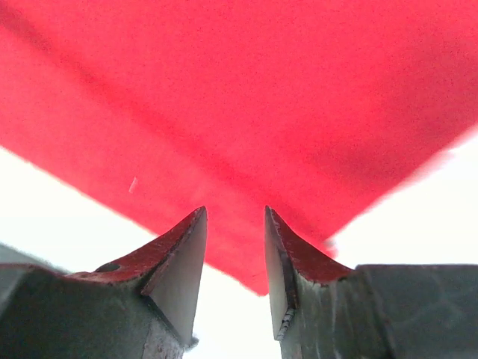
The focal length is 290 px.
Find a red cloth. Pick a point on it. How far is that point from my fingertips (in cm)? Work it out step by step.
Where the fingertips would meet: pixel (234, 214), depth ≈ 14.9 cm
Red cloth: pixel (168, 108), depth ≈ 20.1 cm
Ahead = object depth − fingertip depth = 20.1 − 14.9 = 5.2 cm
Right of the fingertips ≈ -4.7 cm
Down from the fingertips ≈ -6.6 cm
Straight-line distance = √(ahead² + right² + down²) = √(5.2² + (-4.7)² + (-6.6)²) = 9.6 cm
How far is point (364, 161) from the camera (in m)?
0.207
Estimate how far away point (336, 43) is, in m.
0.166
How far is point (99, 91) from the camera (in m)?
0.200
